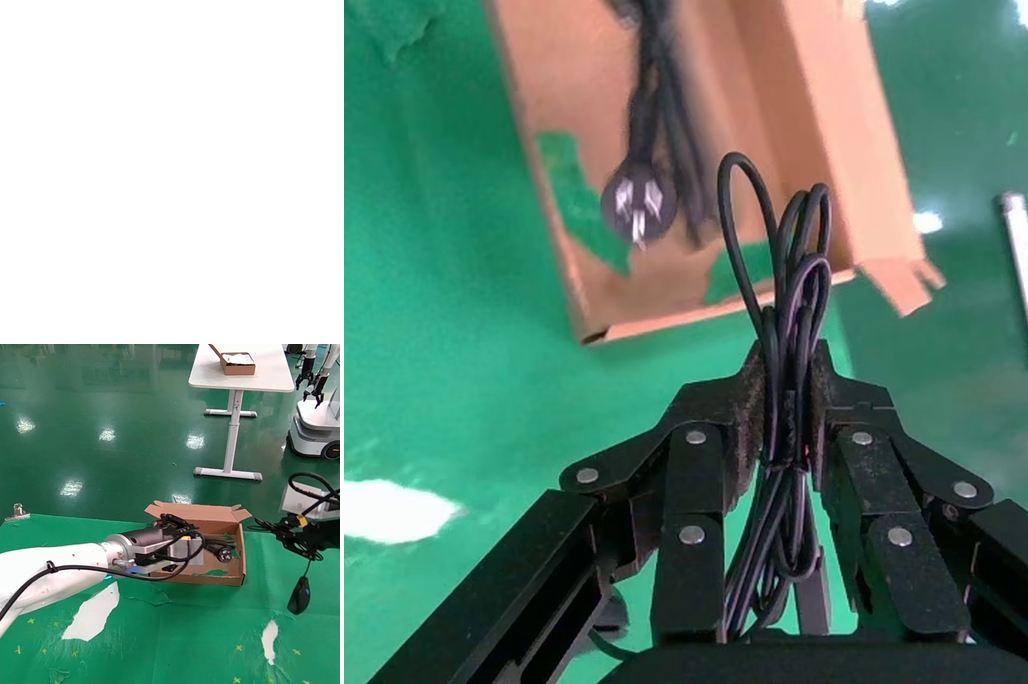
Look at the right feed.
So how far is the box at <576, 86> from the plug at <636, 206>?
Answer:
8.3cm.
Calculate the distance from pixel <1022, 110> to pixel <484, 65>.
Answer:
48.7cm.
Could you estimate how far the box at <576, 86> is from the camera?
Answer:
39.6cm.
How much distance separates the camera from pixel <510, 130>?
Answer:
37.7cm.
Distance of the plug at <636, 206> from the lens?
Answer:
40.1cm.
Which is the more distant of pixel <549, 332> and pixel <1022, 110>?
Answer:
Pixel <1022, 110>.
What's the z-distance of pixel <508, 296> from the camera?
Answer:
36.5cm.
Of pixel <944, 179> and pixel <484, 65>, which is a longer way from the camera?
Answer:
Pixel <944, 179>.
